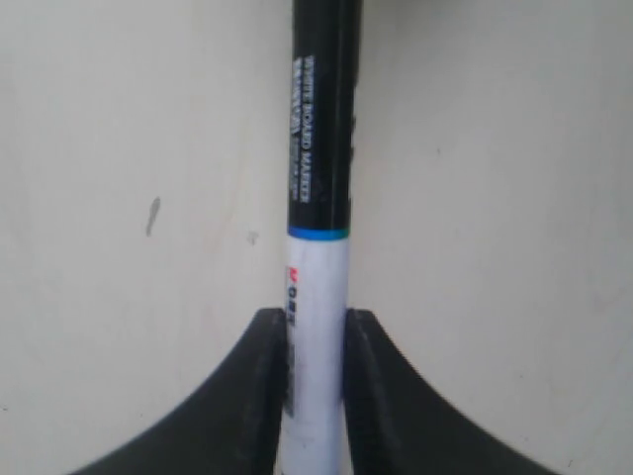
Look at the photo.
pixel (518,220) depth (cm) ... 14.5
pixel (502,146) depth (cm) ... 13.9
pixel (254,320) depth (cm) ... 10.8
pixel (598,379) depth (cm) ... 15.7
